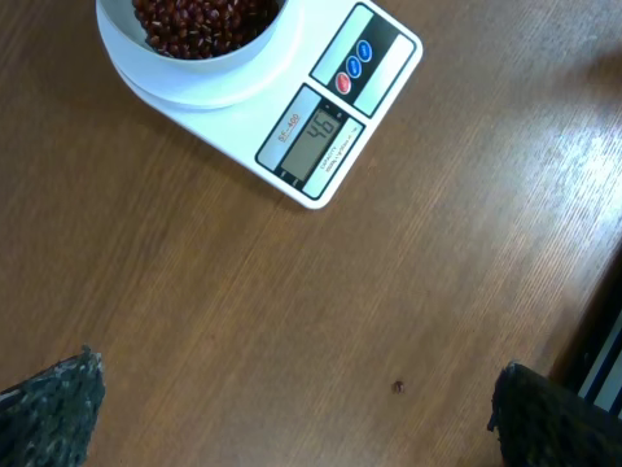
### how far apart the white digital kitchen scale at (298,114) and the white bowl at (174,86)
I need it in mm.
88mm

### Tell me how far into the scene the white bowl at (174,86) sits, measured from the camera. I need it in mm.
285mm

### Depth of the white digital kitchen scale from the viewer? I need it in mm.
306mm

